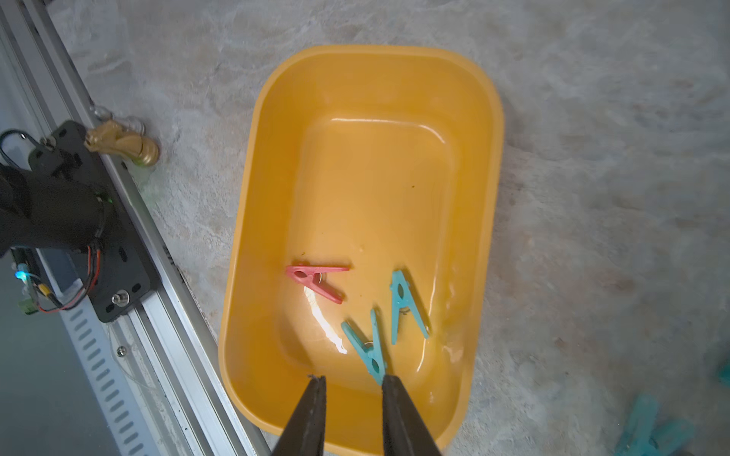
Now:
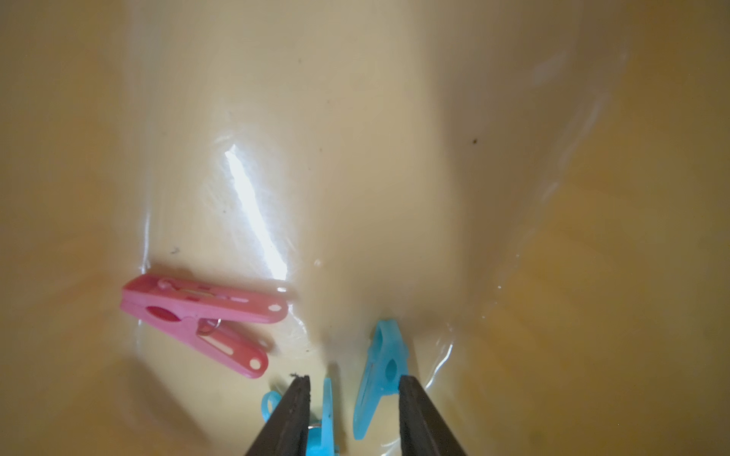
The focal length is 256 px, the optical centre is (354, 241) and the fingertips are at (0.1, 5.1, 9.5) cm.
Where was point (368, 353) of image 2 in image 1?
[390, 288]
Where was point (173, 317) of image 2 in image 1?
[304, 275]
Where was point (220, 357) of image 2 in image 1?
[323, 293]
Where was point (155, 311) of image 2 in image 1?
[297, 273]
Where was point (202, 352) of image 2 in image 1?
[315, 292]
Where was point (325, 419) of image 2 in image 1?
[374, 335]
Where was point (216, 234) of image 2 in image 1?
[318, 243]
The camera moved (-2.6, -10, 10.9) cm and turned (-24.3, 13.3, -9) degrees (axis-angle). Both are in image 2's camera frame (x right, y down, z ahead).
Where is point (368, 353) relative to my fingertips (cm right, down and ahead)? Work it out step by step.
Match in image 1: (390, 288)
Lens distortion: small
Corrected for the turn = (390, 288) rotated by (24.3, -13.3, 9) degrees = (331, 178)
Disparity in y = 178 − 353 = -175 px
Pixels from centre = 178 − 241 = -63 px
Depth = (focal length × move down − pixels from centre × move ahead) ÷ disparity = (256 × (-10) − (-63) × 10.9) ÷ (-175) = (-2560 − (-686.7)) ÷ (-175) = -1873.3 ÷ (-175) = 10.7 cm
Right of the camera ≈ 0.6 cm
Down from the camera ≈ 4.4 cm
From the fingertips = (right, down, depth) − fingertips = (0.6, 4.4, 10.7) − (0.1, 5.1, 9.5) = (0.5, -0.7, 1.2) cm
Would closing now pinch that exact spot? maybe
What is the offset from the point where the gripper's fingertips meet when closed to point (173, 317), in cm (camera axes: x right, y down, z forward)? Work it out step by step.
Match in image 1: (304, 275)
Lens distortion: small
Corrected for the turn = (304, 275) rotated by (24.3, -13.3, 9) degrees = (237, 147)
Disparity in y = 147 − 317 = -170 px
Pixels from centre = 147 − 241 = -94 px
Depth = (focal length × move down − pixels from centre × move ahead) ÷ disparity = (256 × (-10) − (-94) × 10.9) ÷ (-170) = (-2560 − (-1024.6)) ÷ (-170) = -1535.4 ÷ (-170) = 9.0 cm
Right of the camera ≈ -6.4 cm
Down from the camera ≈ 2.5 cm
From the fingertips = (right, down, depth) − fingertips = (-6.4, 2.5, 9.0) − (0.1, 5.1, 9.5) = (-6.5, -2.6, -0.5) cm
Would closing now pinch that exact spot? no
